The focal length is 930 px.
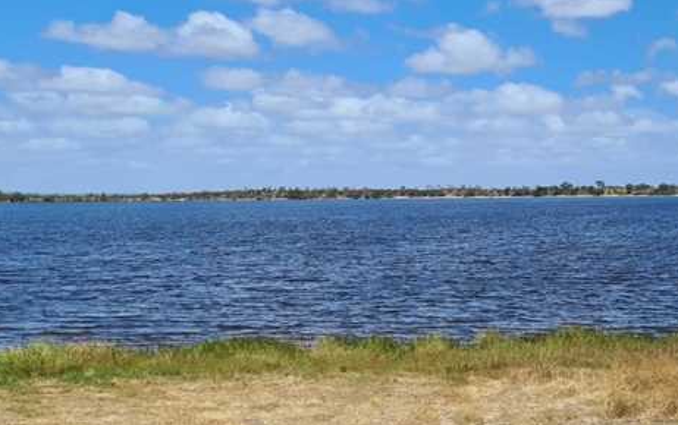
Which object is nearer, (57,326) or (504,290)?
(57,326)

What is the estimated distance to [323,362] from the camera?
19440 millimetres

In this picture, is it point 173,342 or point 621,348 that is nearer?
point 621,348

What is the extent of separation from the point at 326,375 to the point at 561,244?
62186 millimetres

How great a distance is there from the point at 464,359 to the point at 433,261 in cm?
4067

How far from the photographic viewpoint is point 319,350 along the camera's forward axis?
21.0 m

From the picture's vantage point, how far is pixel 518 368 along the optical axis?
1786 cm

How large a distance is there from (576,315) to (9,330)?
20.2m

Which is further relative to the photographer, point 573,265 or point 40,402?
point 573,265

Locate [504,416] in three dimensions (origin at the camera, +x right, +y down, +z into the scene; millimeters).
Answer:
(2523, 3128, 13870)

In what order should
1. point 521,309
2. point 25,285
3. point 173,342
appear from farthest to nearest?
point 25,285 → point 521,309 → point 173,342

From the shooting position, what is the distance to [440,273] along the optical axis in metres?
51.1

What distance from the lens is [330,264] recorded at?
2326 inches

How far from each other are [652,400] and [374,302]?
24.9 metres

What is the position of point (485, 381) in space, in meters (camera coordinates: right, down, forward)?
(2.69, 3.12, 16.76)

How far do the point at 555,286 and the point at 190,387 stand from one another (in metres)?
29.1

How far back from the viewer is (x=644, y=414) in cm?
1345

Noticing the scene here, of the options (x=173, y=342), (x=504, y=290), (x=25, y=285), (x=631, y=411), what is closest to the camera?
(x=631, y=411)

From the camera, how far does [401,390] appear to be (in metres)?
16.3

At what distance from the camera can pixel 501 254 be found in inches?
2591

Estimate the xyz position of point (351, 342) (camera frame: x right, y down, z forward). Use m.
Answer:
(0.31, 3.22, 22.76)

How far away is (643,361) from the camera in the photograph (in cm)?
1771

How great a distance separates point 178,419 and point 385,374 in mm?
5270
